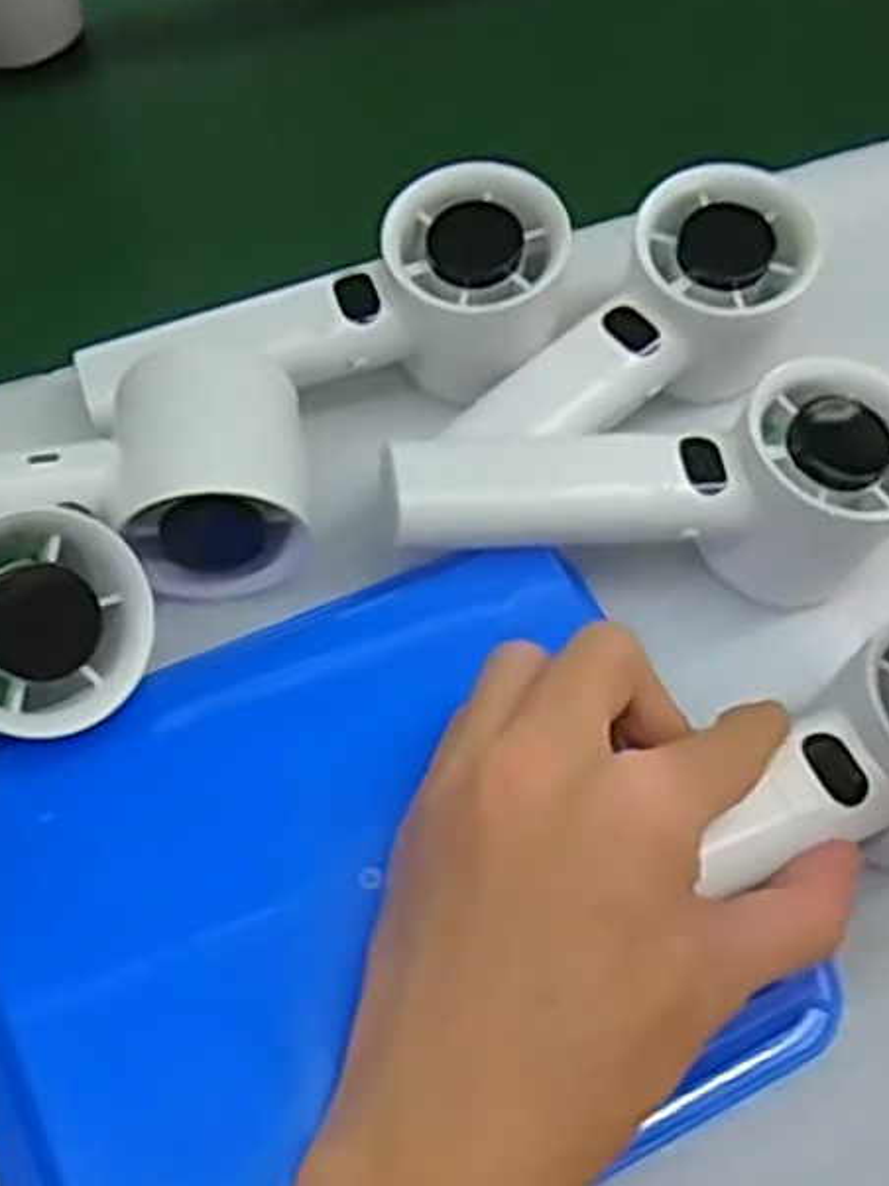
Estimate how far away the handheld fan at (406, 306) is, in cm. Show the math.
Edge pixels: (100, 428), (560, 197)
True span ≈ 16.7 cm
Span in pixels = √((560 - 100)² + (428 - 197)²) = 515 px
Focal length ≈ 1250 px
Distance from the camera = focal length × true span / span in pixels = 1250 × 16.7 / 515 = 40.5 cm
